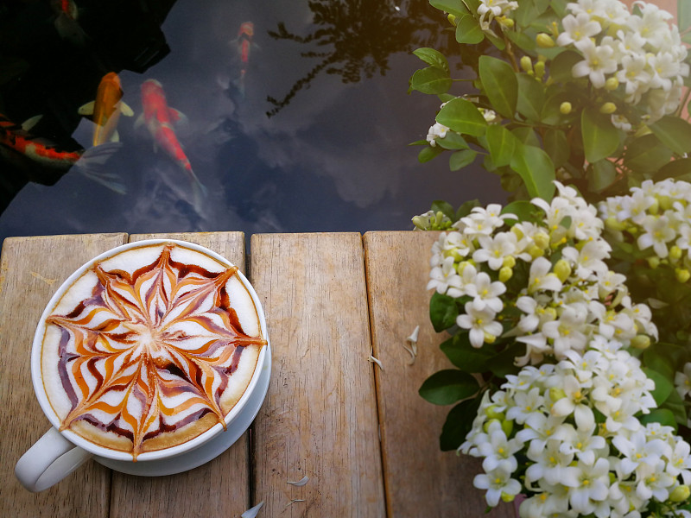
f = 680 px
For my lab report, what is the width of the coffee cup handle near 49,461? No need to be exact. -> 2 centimetres
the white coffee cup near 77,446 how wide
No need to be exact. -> About 9 centimetres.
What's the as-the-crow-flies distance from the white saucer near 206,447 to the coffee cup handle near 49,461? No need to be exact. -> About 8 centimetres, straight-line.
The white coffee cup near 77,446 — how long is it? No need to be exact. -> Looks like 14 centimetres.
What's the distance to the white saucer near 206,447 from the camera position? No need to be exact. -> Roughly 36 centimetres.
